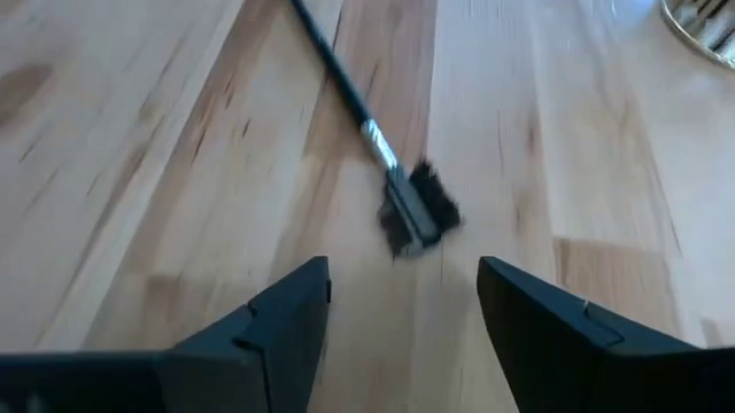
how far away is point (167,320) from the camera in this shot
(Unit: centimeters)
9.7 cm
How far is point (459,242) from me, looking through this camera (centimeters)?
11.5 cm
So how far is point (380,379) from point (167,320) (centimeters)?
5.7 cm
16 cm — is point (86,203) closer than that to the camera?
Yes
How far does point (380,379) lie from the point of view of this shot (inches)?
3.8 in
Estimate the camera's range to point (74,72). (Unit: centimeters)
12.7 cm
